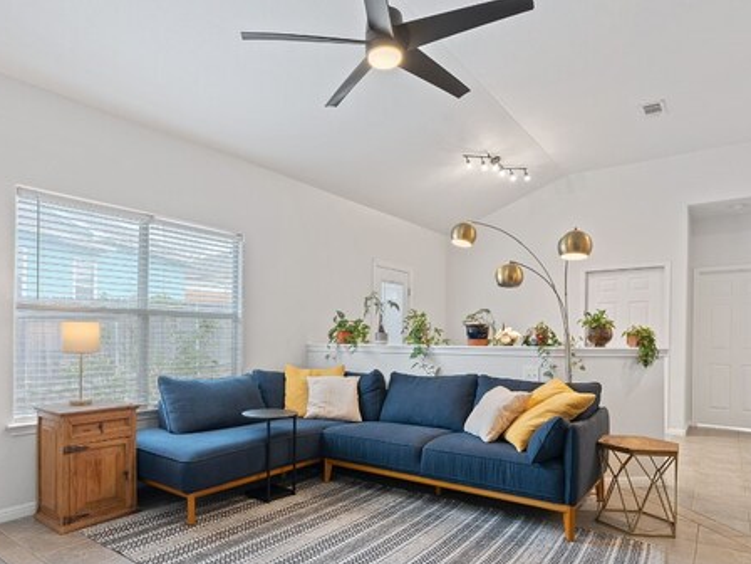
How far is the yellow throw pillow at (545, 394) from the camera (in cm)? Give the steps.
Endpoints: (525, 407), (571, 387)
Physical size: about 34.1 cm
Size in the image = sqrt((571 - 525)^2 + (407 - 387)^2) = 50 px
Focal length: about 510 px
Distance from the camera = focal length * physical size / size in the image = 510 * 34.1 / 50 = 347.8 cm
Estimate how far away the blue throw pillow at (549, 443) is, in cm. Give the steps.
Endpoints: (551, 418), (551, 461)
Physical size: about 25.1 cm
Size in the image = 461 - 418 = 43 px
Distance from the camera = focal length * physical size / size in the image = 510 * 25.1 / 43 = 297.7 cm
